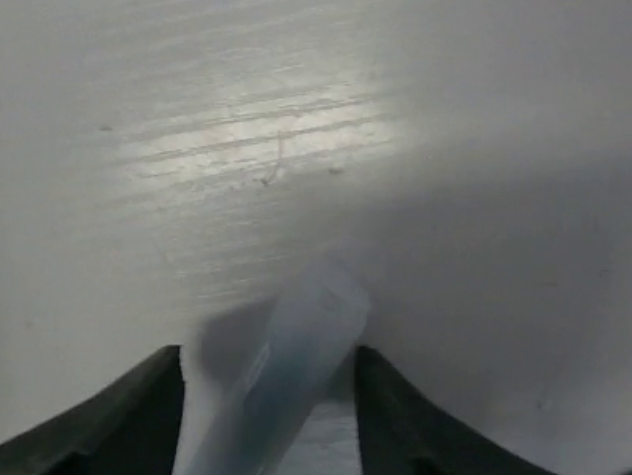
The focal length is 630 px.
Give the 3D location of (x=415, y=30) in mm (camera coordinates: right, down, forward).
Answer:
(20, -42, 131)

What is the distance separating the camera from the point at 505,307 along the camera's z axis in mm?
139

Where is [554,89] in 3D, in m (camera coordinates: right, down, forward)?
(0.047, -0.029, 0.128)

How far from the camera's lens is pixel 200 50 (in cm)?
13.9

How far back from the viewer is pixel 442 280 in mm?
140

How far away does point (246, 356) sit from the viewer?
0.152 m

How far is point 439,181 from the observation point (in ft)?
0.445

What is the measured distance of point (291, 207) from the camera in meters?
0.143

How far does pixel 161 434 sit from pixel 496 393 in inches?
2.98

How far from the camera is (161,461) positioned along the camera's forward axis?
0.120m

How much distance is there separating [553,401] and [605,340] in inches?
0.71

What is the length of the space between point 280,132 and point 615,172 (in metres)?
0.070

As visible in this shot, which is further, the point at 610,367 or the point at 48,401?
the point at 48,401

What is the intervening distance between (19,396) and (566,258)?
0.145 metres

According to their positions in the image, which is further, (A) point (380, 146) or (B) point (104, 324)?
(B) point (104, 324)

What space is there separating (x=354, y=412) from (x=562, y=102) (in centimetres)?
8.3

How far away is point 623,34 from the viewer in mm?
124

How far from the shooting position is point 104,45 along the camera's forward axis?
0.470ft

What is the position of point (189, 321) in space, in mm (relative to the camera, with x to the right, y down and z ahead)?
(-32, 21, 153)

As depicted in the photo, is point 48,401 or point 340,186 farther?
point 48,401

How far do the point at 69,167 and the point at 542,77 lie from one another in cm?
10.9
